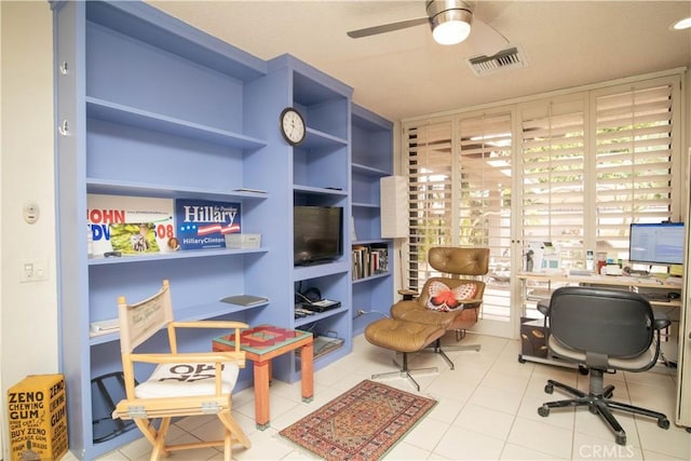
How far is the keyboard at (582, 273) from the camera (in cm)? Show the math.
Endpoints: (568, 272), (592, 273)
Real span ≈ 20.8 cm
Apparent span = √((592 - 568)² + (273 - 272)²) = 24 px
Focal length ≈ 360 px
Distance = focal length · real span / apparent span = 360 · 20.8 / 24 = 312.0 cm
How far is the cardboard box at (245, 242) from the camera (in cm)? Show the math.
Endpoints: (224, 241), (261, 241)
Real span ≈ 27.5 cm
Apparent span = 261 - 224 = 37 px
Distance = focal length · real span / apparent span = 360 · 27.5 / 37 = 267.6 cm
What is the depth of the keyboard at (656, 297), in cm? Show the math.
Endpoints: (643, 296), (668, 297)
Real span ≈ 19.5 cm
Apparent span = √((668 - 643)² + (297 - 296)²) = 25 px
Distance = focal length · real span / apparent span = 360 · 19.5 / 25 = 280.8 cm
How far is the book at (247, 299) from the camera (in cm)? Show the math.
Endpoints: (220, 300), (268, 300)
Real span ≈ 36.7 cm
Apparent span = 268 - 220 = 48 px
Distance = focal length · real span / apparent span = 360 · 36.7 / 48 = 275.3 cm
